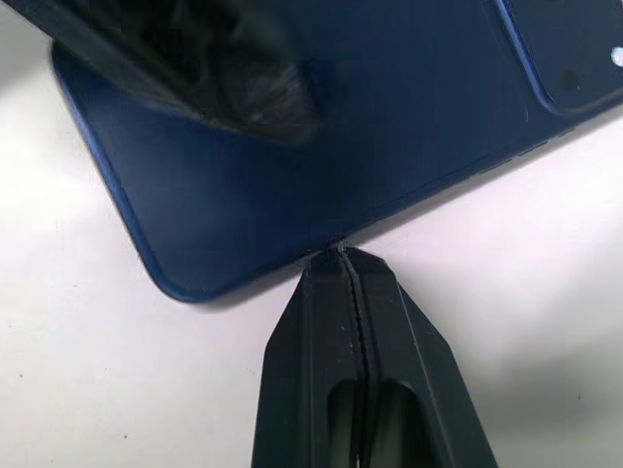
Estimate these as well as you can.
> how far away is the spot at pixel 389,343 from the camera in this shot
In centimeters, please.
The camera is 6.3 centimeters from the spot at pixel 389,343.
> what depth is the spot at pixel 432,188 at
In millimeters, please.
Depth: 100 millimeters.
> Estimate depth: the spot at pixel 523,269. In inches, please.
Looks like 4.1 inches.
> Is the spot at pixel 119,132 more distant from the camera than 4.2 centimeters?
Yep
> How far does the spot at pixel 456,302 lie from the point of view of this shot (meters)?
Approximately 0.103 meters.
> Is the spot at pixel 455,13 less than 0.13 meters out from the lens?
Yep
